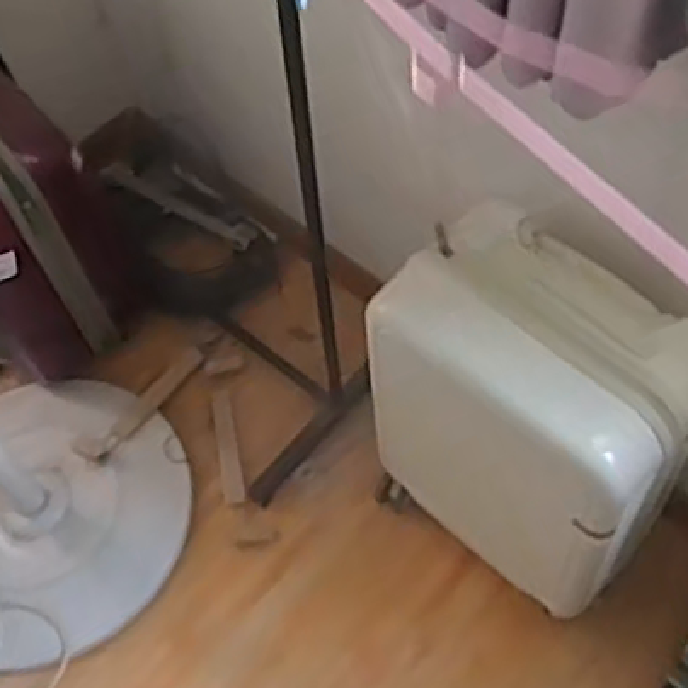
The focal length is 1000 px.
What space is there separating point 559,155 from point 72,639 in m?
1.18

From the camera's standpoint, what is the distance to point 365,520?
4.715 ft

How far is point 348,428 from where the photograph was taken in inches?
58.54

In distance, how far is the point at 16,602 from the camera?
4.509ft

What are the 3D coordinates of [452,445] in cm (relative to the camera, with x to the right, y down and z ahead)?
(12.3, 11.2, 113.6)

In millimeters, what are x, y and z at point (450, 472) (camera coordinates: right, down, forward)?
(130, 153, 1223)

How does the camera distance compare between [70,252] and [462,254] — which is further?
[70,252]

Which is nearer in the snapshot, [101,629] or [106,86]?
[101,629]

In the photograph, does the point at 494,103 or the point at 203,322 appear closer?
the point at 494,103

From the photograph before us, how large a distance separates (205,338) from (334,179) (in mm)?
372

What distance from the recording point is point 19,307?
4.485 ft

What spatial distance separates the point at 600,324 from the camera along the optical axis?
3.296ft

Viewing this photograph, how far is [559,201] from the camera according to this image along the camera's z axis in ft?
3.40

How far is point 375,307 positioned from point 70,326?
1.804 ft

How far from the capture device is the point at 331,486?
4.829 feet

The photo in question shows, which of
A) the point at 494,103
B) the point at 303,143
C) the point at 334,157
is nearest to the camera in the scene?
the point at 494,103

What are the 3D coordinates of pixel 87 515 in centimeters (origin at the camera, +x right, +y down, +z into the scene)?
(-34.5, 22.7, 141.1)

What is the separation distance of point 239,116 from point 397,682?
2.793 feet

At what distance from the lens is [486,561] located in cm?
135.6

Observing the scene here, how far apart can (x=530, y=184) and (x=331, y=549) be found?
24.82 inches

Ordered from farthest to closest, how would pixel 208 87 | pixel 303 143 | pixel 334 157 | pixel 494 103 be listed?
pixel 208 87
pixel 334 157
pixel 303 143
pixel 494 103

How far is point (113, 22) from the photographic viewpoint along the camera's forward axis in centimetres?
162.6

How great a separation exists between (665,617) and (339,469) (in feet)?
1.60
